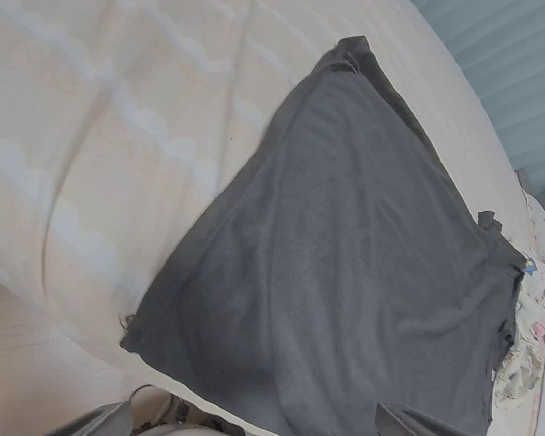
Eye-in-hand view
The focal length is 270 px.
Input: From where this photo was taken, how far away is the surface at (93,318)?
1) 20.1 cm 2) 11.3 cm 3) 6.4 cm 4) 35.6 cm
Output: 2) 11.3 cm
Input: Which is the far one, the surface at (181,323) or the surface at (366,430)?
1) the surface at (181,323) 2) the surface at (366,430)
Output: 2) the surface at (366,430)
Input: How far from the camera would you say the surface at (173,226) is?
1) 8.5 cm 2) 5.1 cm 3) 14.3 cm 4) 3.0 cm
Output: 3) 14.3 cm
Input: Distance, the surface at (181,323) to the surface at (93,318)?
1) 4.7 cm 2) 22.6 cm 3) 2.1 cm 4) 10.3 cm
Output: 1) 4.7 cm
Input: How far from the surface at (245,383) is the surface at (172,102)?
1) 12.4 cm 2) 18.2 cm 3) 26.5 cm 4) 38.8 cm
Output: 2) 18.2 cm
